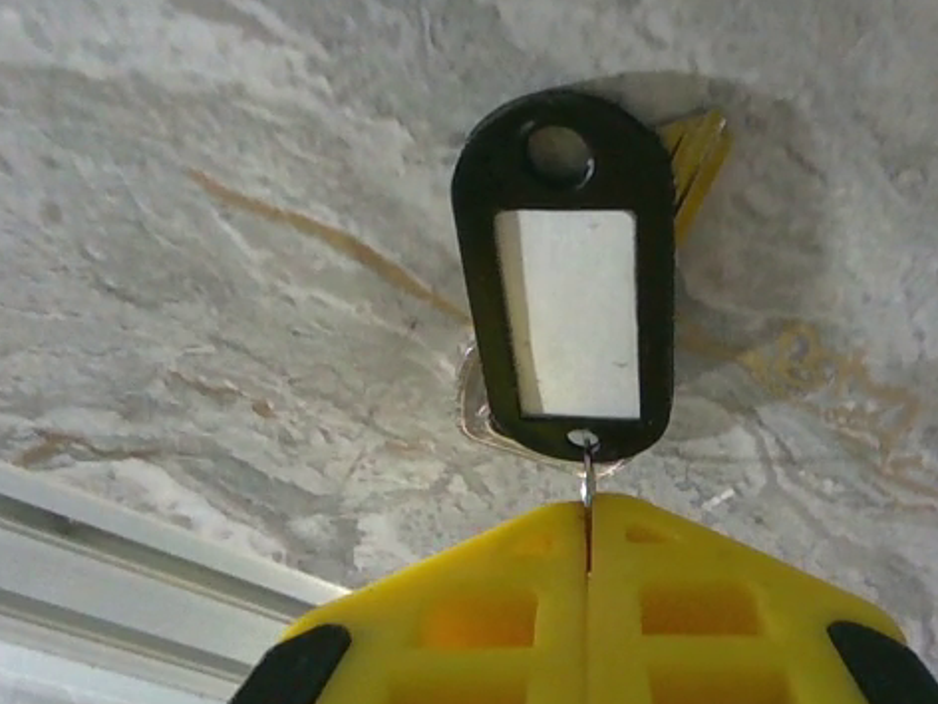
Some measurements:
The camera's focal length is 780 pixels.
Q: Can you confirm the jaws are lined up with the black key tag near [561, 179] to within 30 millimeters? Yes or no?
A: no
